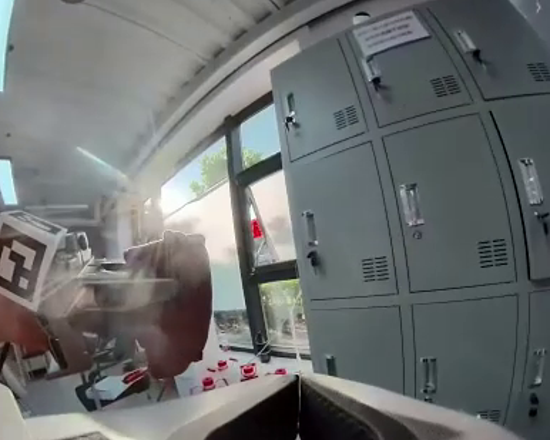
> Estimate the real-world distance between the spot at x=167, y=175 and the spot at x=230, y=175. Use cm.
150.7cm
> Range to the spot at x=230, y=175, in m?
1.983m
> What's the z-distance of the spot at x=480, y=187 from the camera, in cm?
38.3cm
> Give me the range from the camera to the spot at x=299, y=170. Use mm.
695mm
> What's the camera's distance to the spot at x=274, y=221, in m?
1.826m
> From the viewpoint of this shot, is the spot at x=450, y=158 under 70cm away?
yes
